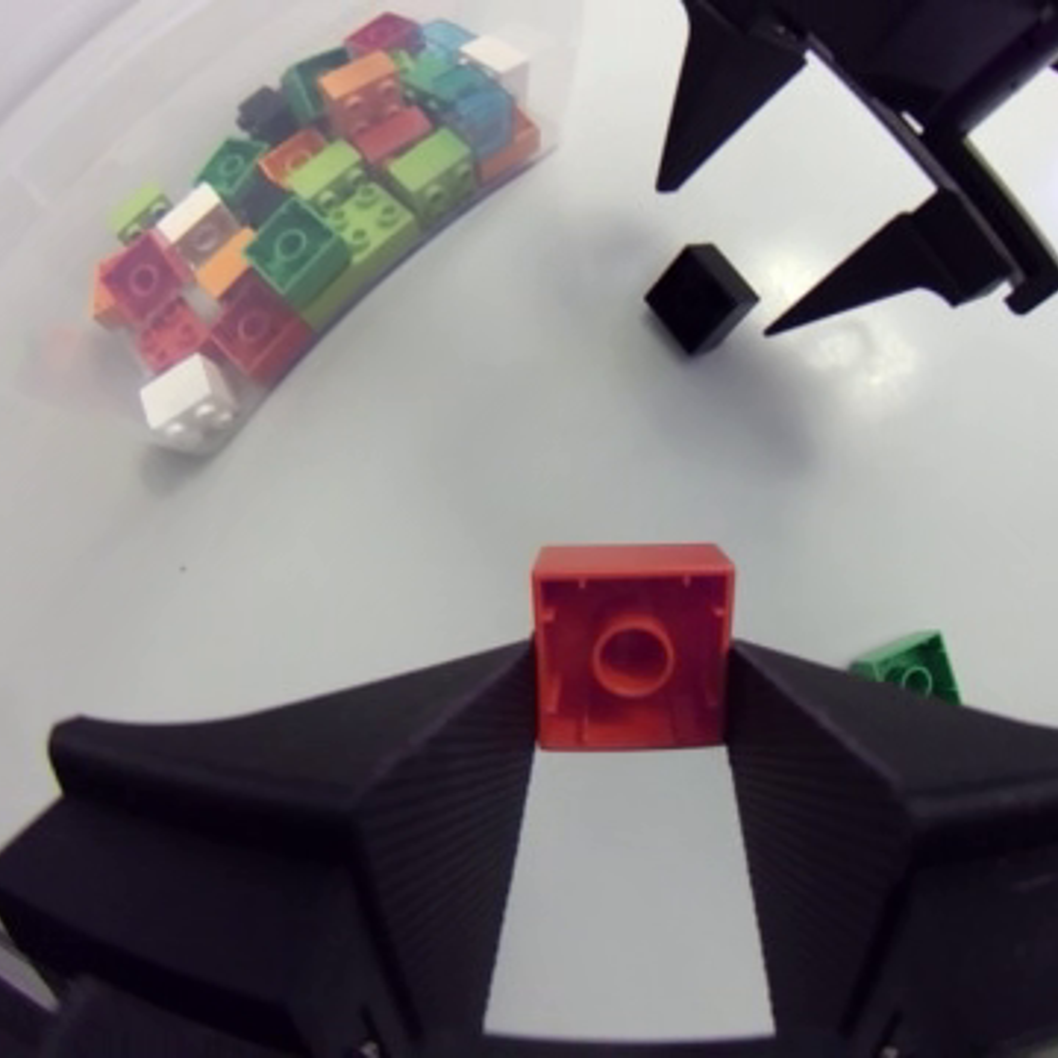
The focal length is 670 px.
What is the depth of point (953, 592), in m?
0.25
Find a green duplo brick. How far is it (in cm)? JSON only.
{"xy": [295, 251], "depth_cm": 20.0}
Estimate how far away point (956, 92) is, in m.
0.15
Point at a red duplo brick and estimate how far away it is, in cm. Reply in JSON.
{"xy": [636, 601], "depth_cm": 10.1}
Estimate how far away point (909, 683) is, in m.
0.23
